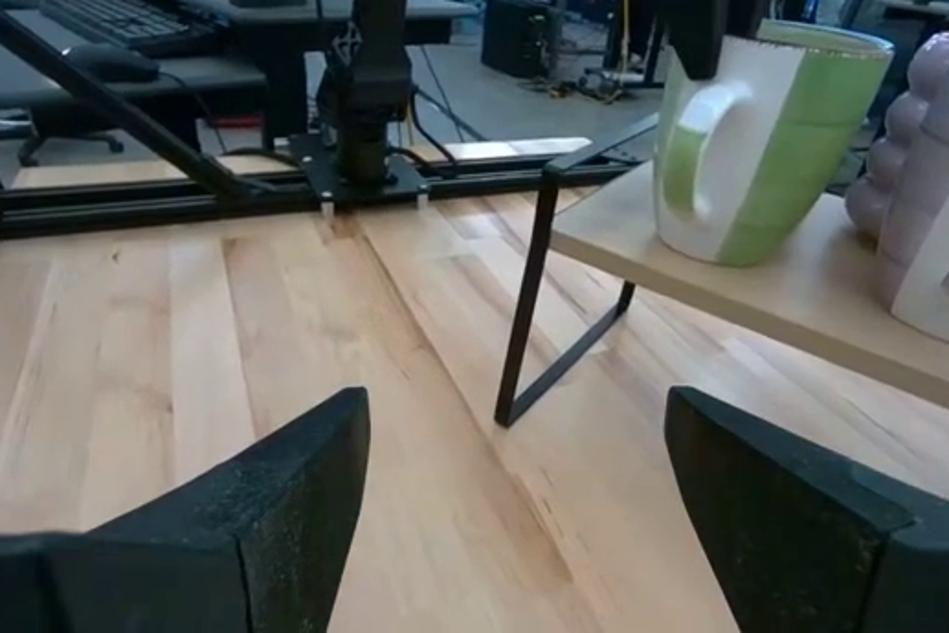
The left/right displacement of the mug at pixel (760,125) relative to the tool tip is eleven centimetres to the right.
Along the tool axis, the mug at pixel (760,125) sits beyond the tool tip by sixteen centimetres.
